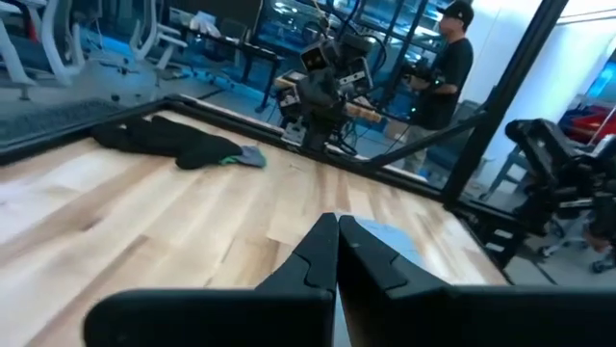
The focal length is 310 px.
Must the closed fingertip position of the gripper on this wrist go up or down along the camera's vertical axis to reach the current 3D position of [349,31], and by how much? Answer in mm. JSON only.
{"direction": "up", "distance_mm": 309}

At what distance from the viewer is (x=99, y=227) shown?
0.316 metres

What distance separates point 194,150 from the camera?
518 millimetres

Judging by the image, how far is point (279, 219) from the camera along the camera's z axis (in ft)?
1.472

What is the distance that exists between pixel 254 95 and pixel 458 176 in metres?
3.348

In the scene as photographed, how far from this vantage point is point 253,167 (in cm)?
58.1

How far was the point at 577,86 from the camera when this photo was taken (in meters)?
3.096

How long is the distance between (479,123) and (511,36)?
349.0cm

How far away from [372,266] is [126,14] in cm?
423.8

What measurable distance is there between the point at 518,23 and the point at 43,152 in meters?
4.186

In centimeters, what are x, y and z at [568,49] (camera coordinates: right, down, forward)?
(262.8, -129.5, 314.4)

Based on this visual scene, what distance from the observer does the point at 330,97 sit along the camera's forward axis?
0.545 m

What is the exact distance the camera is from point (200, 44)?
141.08 inches

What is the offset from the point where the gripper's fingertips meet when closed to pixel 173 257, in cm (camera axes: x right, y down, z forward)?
(-14.9, 6.3, 20.5)

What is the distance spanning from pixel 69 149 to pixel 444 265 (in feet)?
1.866

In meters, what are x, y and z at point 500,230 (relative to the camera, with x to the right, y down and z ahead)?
(0.464, 0.132, 0.754)

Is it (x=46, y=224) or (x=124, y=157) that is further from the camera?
(x=124, y=157)

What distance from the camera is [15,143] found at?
1.244 ft

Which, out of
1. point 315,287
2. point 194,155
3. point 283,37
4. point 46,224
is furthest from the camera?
point 283,37

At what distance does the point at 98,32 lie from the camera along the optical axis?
133.54 inches

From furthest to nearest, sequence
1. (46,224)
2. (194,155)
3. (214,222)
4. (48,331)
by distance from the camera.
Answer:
(194,155) > (214,222) > (46,224) > (48,331)

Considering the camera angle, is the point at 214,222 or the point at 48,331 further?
the point at 214,222

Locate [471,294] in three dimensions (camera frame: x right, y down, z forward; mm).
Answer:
(19, 14, 36)

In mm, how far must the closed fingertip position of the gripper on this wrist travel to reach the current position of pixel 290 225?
338

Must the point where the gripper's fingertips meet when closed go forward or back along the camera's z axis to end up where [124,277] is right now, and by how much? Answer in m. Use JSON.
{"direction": "forward", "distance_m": 0.165}

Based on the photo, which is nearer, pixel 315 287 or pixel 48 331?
pixel 315 287

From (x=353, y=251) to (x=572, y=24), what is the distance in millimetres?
4305
